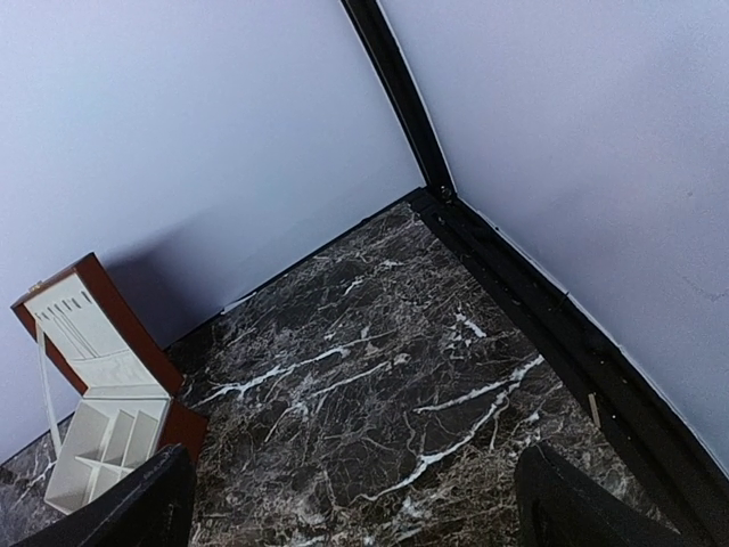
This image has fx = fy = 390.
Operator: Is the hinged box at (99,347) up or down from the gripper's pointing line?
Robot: down
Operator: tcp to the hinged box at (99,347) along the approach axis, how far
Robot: 25.4 centimetres
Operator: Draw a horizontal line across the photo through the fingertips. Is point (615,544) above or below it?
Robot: below
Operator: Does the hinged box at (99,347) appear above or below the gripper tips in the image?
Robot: above
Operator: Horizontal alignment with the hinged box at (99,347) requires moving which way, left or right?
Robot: left
